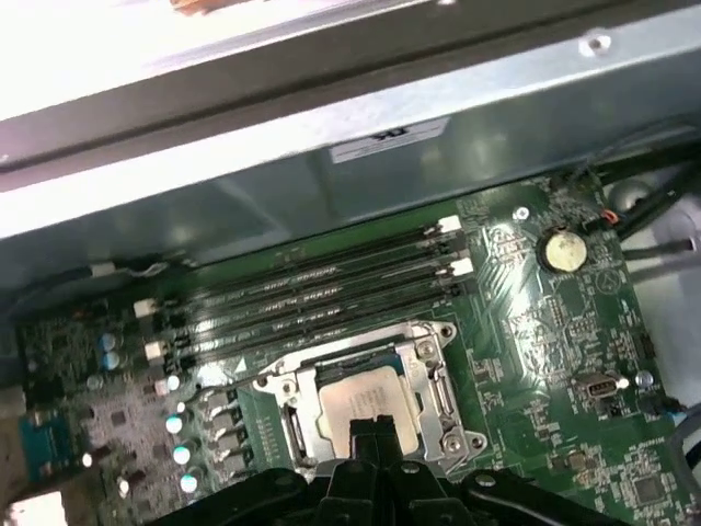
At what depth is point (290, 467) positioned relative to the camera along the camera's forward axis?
0.695 ft

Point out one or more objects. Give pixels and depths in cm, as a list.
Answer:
- cover [436, 379]: 20.8 cm
- cpu [356, 404]: 20.6 cm
- coin battery [563, 250]: 21.1 cm

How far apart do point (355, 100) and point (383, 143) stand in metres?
0.043

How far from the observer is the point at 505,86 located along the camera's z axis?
6.9 cm

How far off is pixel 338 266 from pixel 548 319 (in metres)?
0.107

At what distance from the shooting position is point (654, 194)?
0.740 feet

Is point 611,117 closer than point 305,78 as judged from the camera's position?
No

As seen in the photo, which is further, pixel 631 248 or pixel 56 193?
pixel 631 248

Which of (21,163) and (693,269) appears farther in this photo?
(693,269)

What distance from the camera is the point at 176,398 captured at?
0.215 metres

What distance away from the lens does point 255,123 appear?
0.227ft

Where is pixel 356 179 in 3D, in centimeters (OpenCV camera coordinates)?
(0.3, -2.8, 13.8)

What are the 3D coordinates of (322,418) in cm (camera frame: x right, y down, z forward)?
(-1.2, 7.2, 20.7)

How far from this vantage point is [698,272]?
229 millimetres

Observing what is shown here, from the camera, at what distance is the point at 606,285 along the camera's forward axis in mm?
216

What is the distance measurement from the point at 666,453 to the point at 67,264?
0.279m

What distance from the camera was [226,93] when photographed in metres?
0.068

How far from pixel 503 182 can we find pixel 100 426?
23.7 centimetres
